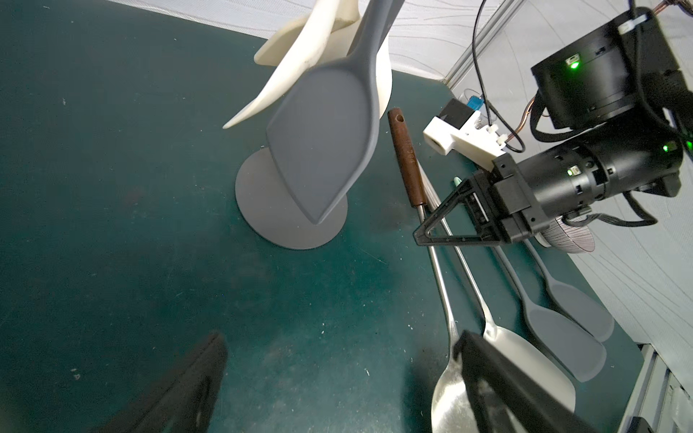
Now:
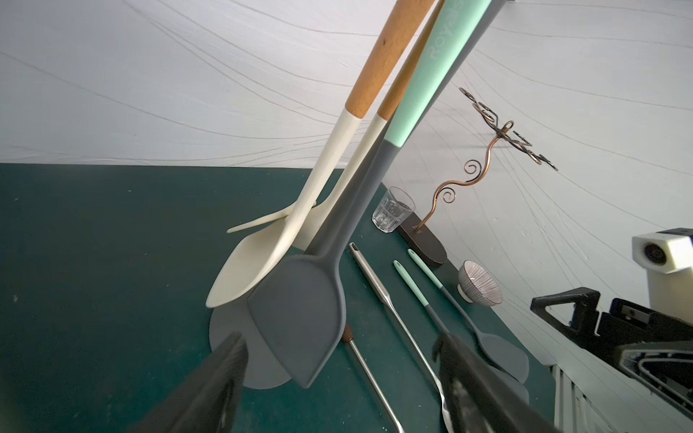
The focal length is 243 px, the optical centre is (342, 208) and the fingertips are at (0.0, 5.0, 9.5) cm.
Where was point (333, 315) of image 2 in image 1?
[361, 135]
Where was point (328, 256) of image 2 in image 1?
[360, 53]
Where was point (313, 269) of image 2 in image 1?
[343, 72]
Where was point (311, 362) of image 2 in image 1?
[327, 191]
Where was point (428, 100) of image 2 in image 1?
out of view
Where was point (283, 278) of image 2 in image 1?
[305, 92]
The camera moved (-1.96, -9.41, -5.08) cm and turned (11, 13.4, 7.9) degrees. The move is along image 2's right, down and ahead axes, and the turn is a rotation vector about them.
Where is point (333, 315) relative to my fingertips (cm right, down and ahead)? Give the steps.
Match in image 1: (361, 135)
Lens distortion: small, but non-square pixels can throw off triangulation
Depth by eye ~ 19.8 cm
Right of the camera ~ -0.8 cm
Down from the camera ~ 8.1 cm
From the fingertips = (right, down, depth) - fingertips = (-0.8, 8.1, 19.8) - (0.0, 5.0, 9.5) = (-0.8, 3.1, 10.3) cm
If I closed now, would that point be between the fingertips? no
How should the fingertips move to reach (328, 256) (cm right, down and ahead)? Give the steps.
Match in image 1: (360, 53)
Lens distortion: small
Corrected for the turn = (360, 53) rotated by (-11, -13.4, -7.9) degrees = (287, 113)
Parallax in y = 113 - 256 = -143 px
Pixels from centre = 113 - 208 = -95 px
Depth = (focal length * move down - pixels from centre * move ahead) / parallax = (243 * (-9.41) - (-95) * (-5.08)) / (-143) = (-2286.63 - 482.6) / (-143) = -2769.23 / (-143) = 19.4 cm
Right of the camera ~ -1.1 cm
Down from the camera ~ 3.6 cm
From the fingertips = (right, down, depth) - fingertips = (-1.1, 3.6, 19.4) - (0.0, 5.0, 9.5) = (-1.1, -1.4, 9.9) cm
If I closed now, would that point be between the fingertips? no
